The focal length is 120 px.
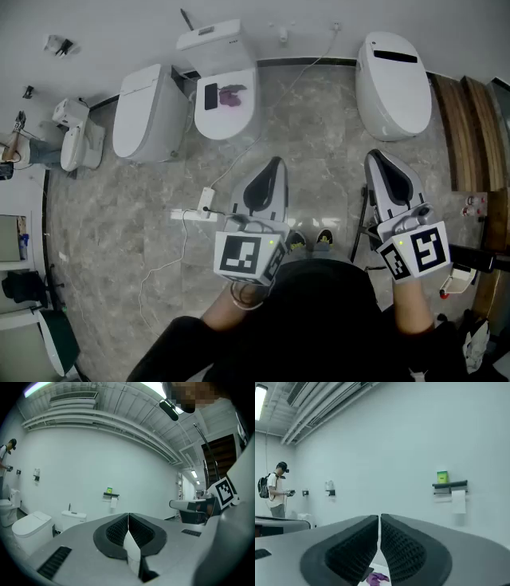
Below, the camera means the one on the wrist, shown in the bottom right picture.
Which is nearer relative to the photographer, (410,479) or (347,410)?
(410,479)

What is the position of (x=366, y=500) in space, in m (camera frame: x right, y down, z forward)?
(-0.214, 0.224, 1.647)

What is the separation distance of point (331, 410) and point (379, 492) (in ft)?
6.119

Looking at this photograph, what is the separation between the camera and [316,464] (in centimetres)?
248.0

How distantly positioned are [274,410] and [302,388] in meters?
1.430

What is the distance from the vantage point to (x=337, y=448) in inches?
78.00

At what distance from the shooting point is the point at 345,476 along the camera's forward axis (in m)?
1.880

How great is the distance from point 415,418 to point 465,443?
0.579 meters

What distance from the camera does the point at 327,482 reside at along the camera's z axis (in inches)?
81.32

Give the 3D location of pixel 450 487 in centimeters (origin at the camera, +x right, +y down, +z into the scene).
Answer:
(57.0, 4.2, 96.9)

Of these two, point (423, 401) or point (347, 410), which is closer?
point (423, 401)

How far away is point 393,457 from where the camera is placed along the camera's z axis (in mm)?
1356

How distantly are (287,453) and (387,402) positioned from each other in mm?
3590

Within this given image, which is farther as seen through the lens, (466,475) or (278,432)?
(278,432)

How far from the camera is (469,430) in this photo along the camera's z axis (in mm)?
877

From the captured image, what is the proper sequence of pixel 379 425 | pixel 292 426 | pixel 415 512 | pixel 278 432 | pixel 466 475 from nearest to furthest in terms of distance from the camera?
pixel 466 475 → pixel 415 512 → pixel 379 425 → pixel 292 426 → pixel 278 432

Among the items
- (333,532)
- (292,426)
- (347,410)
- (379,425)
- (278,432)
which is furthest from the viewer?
(278,432)

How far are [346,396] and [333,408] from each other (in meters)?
0.457

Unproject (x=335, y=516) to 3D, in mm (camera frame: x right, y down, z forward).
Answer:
(-810, 581, 2096)

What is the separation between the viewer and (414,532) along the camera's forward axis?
0.088 meters

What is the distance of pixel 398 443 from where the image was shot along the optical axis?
1310 mm

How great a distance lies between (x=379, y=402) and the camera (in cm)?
140.7

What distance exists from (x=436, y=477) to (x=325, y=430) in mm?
2300
